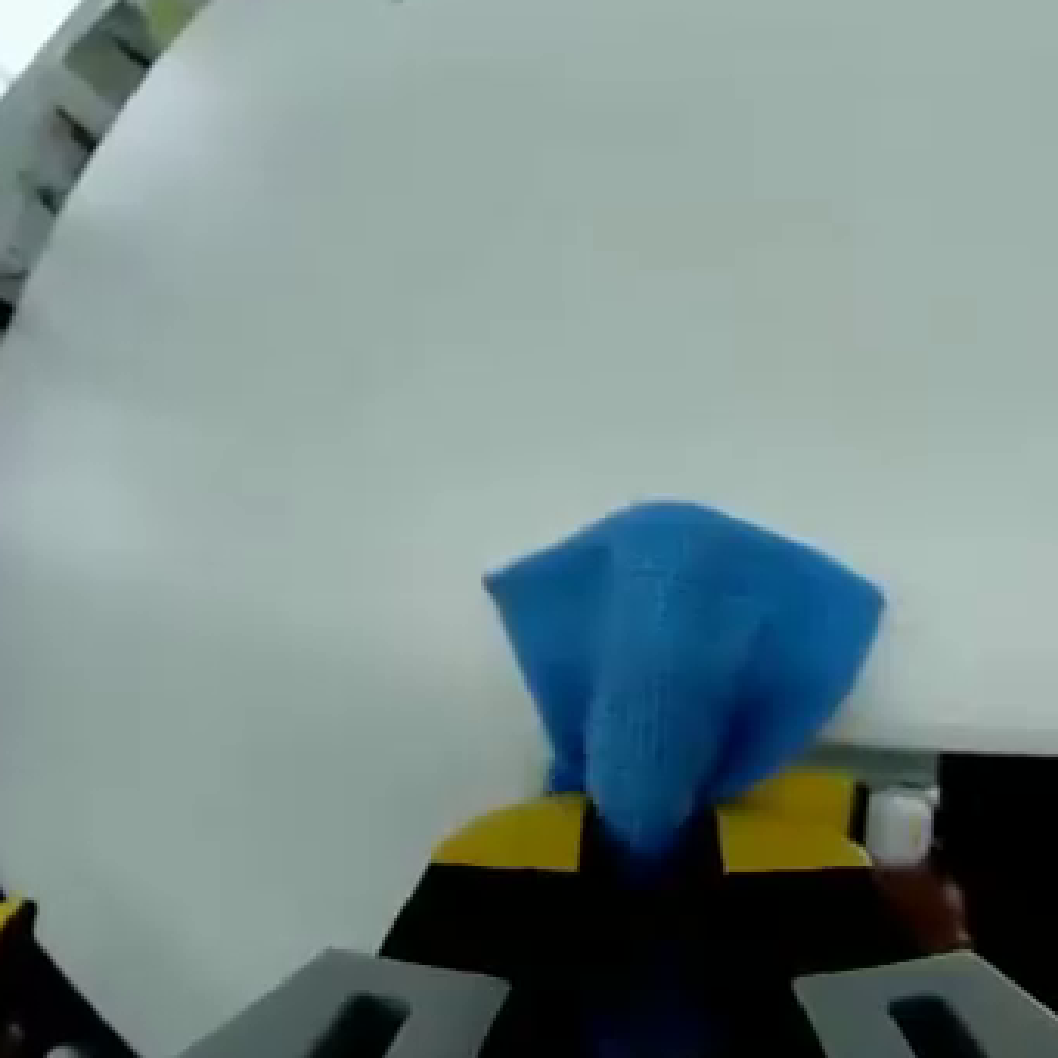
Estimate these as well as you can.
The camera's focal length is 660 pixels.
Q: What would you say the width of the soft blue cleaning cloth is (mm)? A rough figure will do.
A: roughly 55 mm
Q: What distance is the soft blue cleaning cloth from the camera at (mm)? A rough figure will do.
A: roughly 101 mm
